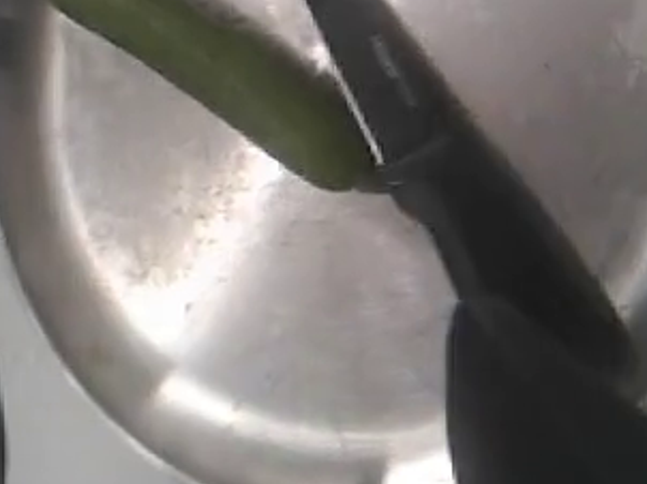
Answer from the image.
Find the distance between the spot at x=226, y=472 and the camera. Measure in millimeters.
About 324 mm.
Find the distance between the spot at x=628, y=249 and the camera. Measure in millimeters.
About 283 mm.
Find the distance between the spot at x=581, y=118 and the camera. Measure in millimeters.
About 288 mm.
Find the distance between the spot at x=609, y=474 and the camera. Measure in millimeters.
About 85 mm.
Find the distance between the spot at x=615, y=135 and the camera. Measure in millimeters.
About 285 mm.
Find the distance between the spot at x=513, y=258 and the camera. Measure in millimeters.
About 282 mm.
